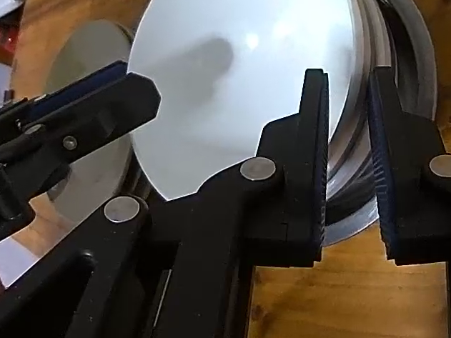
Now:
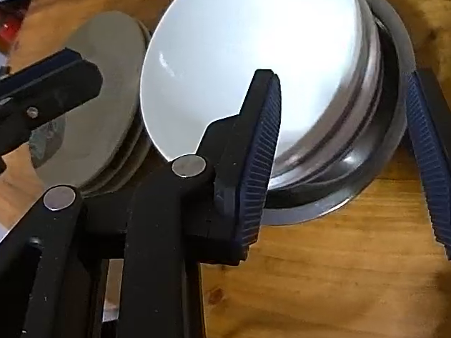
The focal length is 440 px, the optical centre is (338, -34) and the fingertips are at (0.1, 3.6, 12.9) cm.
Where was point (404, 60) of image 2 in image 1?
[416, 34]
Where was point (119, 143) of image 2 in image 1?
[127, 162]
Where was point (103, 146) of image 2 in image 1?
[113, 167]
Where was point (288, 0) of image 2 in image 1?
out of view
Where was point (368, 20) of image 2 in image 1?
out of view
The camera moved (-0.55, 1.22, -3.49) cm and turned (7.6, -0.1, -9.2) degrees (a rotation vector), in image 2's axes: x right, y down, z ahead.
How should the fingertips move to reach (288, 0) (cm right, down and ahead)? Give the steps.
Match in image 1: out of view, so can't triangulate
Estimated depth ≈ 19.3 cm
Right of the camera = (x − centre x) × depth ÷ focal length = (288 − 338) × 19.3 ÷ 440 = -2.2 cm
Down from the camera = (y − centre y) × depth ÷ focal length = (0 − (-34)) × 19.3 ÷ 440 = 1.5 cm
From the fingertips = (right, down, depth) − fingertips = (-2.2, 1.5, 19.3) − (0.1, 3.6, 12.9) = (-2.3, -2.1, 6.4) cm
Is that point where the fingertips would close? no
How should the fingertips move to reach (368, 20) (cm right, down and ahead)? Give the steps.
Match in image 1: out of view, so can't triangulate
Estimated depth ≈ 17.2 cm
Right of the camera = (x − centre x) × depth ÷ focal length = (368 − 338) × 17.2 ÷ 440 = 1.2 cm
Down from the camera = (y − centre y) × depth ÷ focal length = (20 − (-34)) × 17.2 ÷ 440 = 2.1 cm
From the fingertips = (right, down, depth) − fingertips = (1.2, 2.1, 17.2) − (0.1, 3.6, 12.9) = (1.1, -1.5, 4.3) cm
Is that point where the fingertips would close? no
